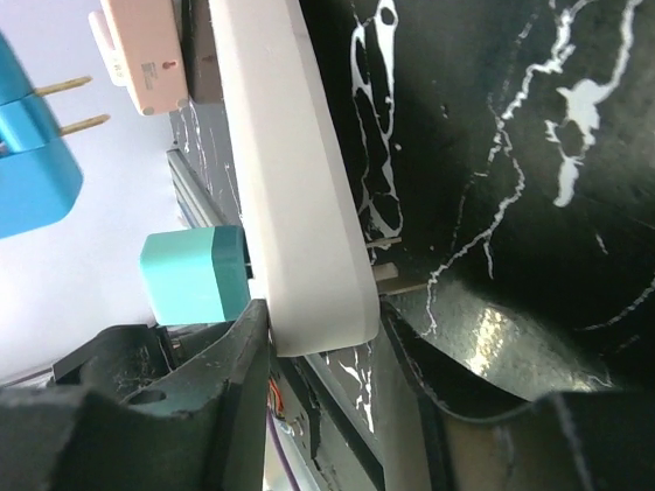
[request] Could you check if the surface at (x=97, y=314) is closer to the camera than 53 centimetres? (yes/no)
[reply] no
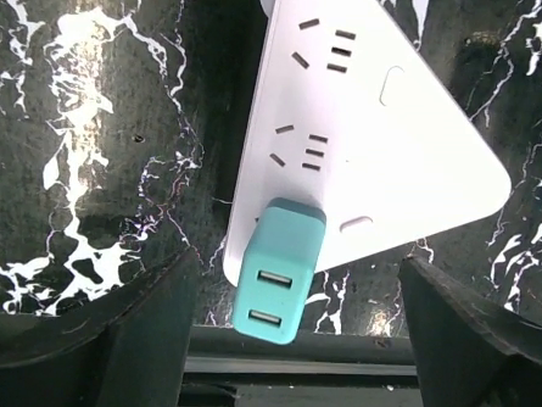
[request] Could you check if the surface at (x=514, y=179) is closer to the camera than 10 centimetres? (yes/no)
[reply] no
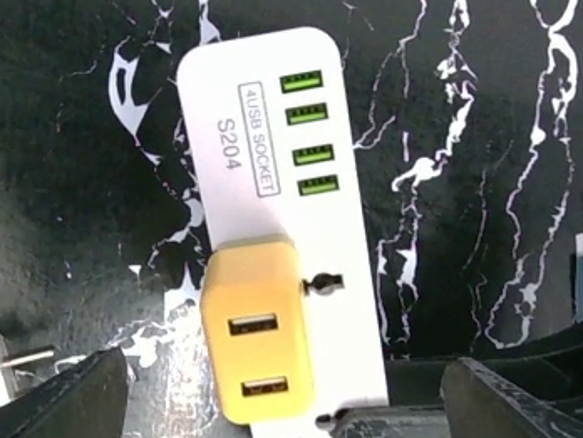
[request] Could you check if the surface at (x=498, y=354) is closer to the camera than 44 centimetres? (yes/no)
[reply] yes
